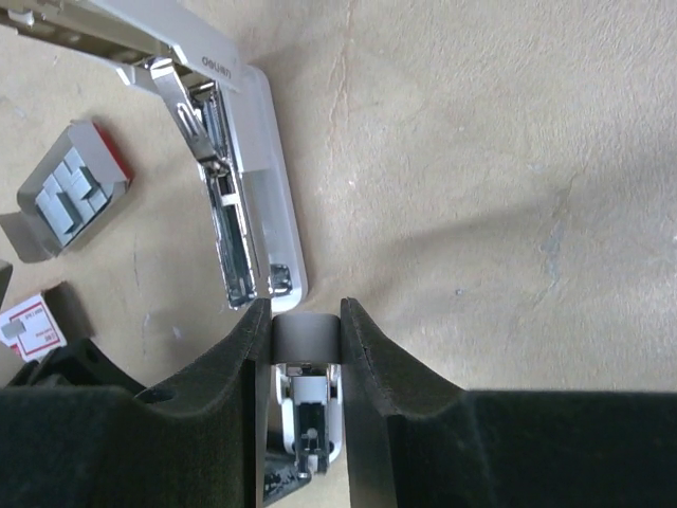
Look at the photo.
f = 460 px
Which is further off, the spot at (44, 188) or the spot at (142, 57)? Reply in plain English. Of the spot at (44, 188) and the spot at (142, 57), the one farther from the camera is the spot at (44, 188).
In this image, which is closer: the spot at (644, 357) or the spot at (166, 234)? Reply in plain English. Measured from the camera, the closer of the spot at (644, 357) and the spot at (166, 234) is the spot at (644, 357).
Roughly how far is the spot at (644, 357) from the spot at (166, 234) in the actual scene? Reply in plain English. The spot at (644, 357) and the spot at (166, 234) are 211 mm apart.
